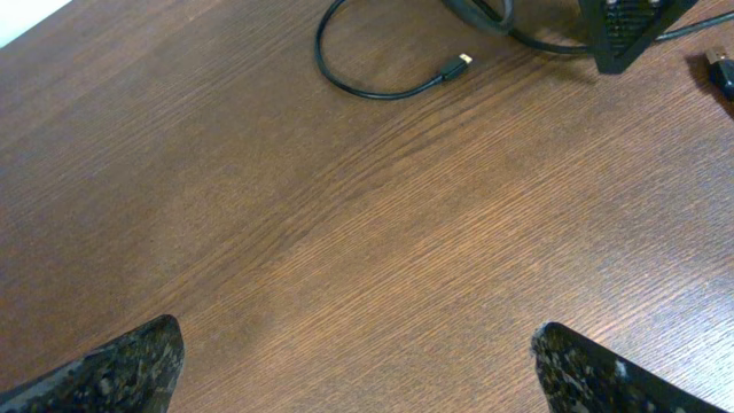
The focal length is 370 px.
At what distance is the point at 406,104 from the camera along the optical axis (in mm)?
306

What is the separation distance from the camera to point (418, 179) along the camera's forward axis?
28.5cm

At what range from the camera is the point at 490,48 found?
304mm

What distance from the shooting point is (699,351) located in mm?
218

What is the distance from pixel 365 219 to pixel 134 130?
0.25 meters

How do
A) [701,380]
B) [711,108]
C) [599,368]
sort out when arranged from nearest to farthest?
[599,368], [701,380], [711,108]

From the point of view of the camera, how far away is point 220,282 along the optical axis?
11.64 inches

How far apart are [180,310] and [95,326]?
0.08 m

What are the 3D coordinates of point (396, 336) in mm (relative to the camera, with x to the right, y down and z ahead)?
(19, 89, 256)

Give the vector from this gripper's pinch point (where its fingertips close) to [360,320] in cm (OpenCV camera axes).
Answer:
(-0.4, 4.7, 16.9)

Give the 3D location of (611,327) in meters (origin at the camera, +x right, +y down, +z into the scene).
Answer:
(0.152, 0.075, 0.230)

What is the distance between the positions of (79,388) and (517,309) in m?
0.24

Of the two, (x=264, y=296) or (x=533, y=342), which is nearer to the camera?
(x=533, y=342)

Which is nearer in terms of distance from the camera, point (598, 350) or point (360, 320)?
point (598, 350)

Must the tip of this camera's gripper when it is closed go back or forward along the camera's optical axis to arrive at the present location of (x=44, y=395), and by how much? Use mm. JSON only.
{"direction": "back", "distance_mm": 38}

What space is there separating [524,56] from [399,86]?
10.2cm

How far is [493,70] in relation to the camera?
298 mm

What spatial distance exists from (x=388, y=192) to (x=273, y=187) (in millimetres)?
97

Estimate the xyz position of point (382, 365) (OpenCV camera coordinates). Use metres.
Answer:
(0.010, 0.108, 0.253)

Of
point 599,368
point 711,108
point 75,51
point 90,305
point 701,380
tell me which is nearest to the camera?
point 599,368

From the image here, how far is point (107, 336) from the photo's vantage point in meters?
0.30

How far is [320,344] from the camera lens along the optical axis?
0.871 ft

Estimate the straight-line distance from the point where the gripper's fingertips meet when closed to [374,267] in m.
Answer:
0.18

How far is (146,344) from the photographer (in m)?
0.08

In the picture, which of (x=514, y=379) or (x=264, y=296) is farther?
(x=264, y=296)

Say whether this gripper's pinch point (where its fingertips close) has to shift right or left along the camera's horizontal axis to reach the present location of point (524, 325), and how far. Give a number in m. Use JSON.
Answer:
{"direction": "right", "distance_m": 0.103}

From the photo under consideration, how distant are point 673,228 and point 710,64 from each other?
12.2 cm
